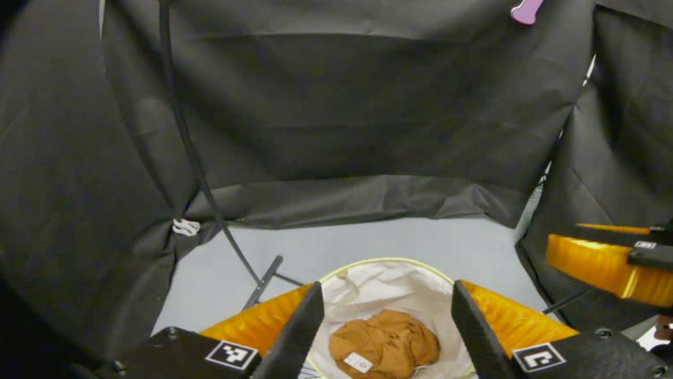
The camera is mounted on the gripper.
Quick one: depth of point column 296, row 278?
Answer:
Maybe 45 in.
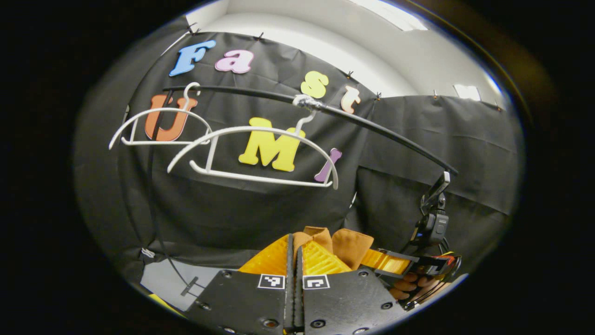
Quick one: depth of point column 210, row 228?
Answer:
Maybe 31 in.
